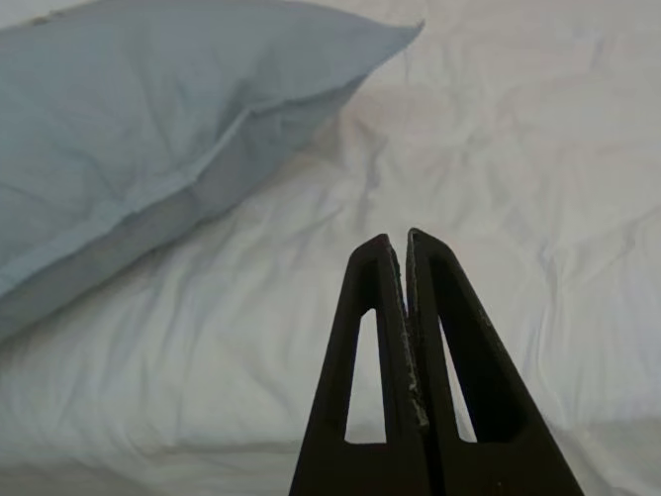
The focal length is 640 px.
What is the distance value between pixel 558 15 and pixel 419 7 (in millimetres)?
195

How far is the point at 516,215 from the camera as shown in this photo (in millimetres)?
550

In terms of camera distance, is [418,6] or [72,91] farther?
[418,6]

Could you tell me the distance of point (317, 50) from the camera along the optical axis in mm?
511

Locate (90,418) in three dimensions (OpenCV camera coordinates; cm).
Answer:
(-16.6, 11.7, 43.6)

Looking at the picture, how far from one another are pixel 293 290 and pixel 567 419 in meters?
0.221

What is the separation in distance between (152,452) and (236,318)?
111 millimetres

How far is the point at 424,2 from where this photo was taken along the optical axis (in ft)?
3.044

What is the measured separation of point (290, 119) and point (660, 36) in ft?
1.893

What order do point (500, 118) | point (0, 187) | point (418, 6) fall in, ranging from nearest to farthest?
point (0, 187), point (500, 118), point (418, 6)

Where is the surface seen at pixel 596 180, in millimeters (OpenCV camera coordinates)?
(247, -63, 583)

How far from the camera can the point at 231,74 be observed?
478 millimetres

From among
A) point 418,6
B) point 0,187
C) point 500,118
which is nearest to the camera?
point 0,187

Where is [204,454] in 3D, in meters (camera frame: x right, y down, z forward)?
(-0.088, 0.143, 0.436)

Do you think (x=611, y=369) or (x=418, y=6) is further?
(x=418, y=6)

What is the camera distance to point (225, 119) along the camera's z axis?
47.0 cm

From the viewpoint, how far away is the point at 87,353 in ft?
1.514

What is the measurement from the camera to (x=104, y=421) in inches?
17.14

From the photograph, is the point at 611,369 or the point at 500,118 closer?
the point at 611,369

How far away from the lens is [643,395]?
1.413 feet

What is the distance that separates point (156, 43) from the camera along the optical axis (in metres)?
0.479

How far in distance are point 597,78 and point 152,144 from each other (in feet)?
1.763

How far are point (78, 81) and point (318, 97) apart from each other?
17.7cm
